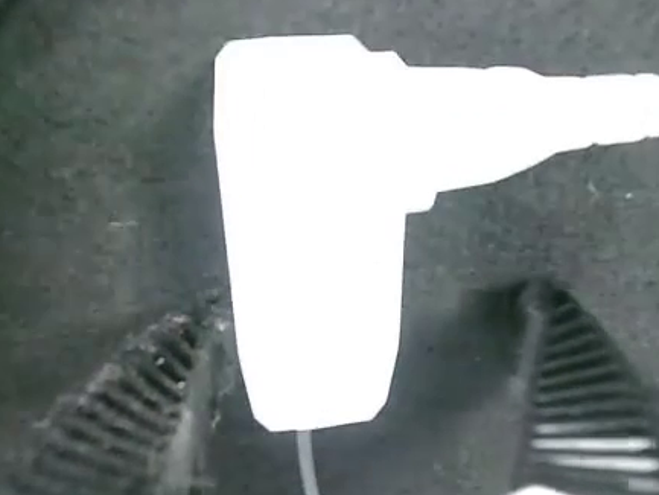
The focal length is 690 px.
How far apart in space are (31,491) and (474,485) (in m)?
0.098

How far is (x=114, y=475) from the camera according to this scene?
84 millimetres

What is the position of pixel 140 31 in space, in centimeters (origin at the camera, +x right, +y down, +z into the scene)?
(-2.9, -3.3, 10.2)

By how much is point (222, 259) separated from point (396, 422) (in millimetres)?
50

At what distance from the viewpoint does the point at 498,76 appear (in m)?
0.112

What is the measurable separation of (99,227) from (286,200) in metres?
0.036

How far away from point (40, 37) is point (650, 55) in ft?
0.317

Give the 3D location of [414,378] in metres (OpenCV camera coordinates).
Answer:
(0.016, 0.025, 0.137)

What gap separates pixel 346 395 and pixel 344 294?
22 millimetres

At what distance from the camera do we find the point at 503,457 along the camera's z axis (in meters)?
0.148

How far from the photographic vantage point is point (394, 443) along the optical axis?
143 mm

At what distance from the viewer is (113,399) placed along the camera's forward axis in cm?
9.2

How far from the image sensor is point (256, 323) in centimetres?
10.7

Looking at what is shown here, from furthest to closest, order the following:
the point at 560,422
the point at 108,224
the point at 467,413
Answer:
the point at 467,413
the point at 108,224
the point at 560,422

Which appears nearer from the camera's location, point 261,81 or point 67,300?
point 261,81

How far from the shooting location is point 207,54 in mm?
105

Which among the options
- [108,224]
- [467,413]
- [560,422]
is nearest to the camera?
[560,422]

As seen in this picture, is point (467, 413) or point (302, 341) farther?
point (467, 413)

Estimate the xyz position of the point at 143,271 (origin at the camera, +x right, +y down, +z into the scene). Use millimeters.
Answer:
(-32, 4, 120)

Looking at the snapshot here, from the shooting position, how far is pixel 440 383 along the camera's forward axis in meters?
0.138

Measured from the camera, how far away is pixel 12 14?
9.9cm
